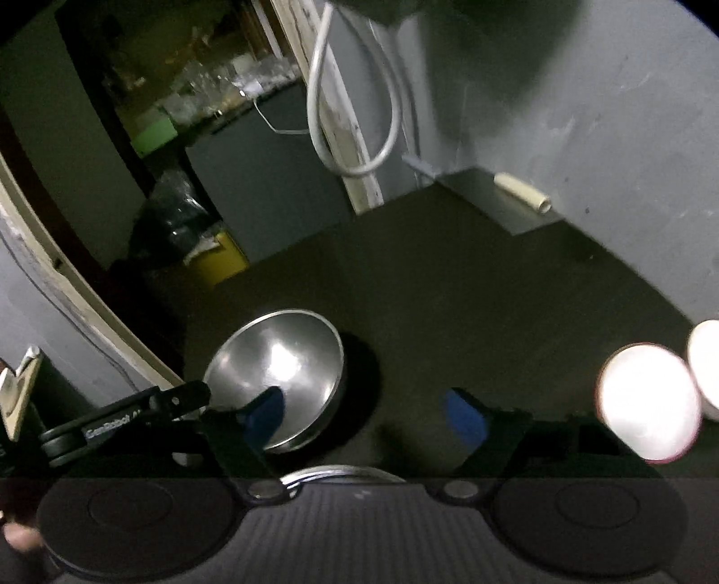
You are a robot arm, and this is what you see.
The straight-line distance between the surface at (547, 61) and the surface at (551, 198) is 166 mm.
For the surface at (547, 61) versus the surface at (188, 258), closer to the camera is the surface at (547, 61).
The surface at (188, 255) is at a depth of 1394 mm.
